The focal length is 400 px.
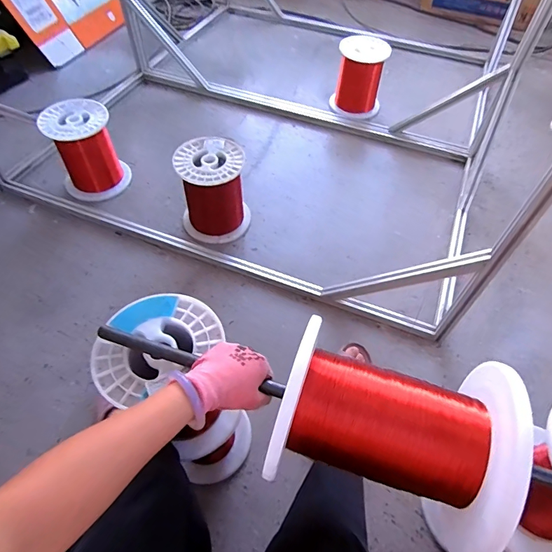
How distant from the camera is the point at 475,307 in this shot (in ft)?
3.53

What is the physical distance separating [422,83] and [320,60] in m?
0.49

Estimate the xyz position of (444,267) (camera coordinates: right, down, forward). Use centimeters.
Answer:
(36.0, -1.6, 83.9)

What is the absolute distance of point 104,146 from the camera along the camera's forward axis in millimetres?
1233

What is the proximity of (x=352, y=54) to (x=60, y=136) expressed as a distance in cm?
105.5

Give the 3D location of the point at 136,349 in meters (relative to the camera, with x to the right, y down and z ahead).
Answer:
(-0.184, 0.099, 0.526)

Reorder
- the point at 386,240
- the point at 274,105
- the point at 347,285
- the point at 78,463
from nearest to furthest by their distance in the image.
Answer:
the point at 78,463 → the point at 347,285 → the point at 386,240 → the point at 274,105

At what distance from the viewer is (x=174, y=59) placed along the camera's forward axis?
1.71 meters

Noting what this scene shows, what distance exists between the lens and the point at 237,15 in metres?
2.07

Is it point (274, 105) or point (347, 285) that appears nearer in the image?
point (347, 285)

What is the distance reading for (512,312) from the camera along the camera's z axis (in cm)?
109.8

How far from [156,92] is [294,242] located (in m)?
0.95

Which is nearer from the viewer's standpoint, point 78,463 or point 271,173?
point 78,463

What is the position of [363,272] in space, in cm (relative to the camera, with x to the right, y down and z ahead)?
(25.9, -0.8, 115.8)

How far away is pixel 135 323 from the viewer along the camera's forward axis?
54.7 cm

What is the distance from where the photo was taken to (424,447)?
0.40 meters

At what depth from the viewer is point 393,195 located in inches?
55.08

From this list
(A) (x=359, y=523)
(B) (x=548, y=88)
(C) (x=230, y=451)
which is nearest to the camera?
(A) (x=359, y=523)

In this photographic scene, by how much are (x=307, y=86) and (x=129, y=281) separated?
123.0cm

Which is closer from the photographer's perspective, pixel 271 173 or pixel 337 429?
pixel 337 429

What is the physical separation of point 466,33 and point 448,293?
1.91 metres

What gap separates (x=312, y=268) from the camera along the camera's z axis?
1.18 meters

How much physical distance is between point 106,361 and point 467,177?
1262 millimetres
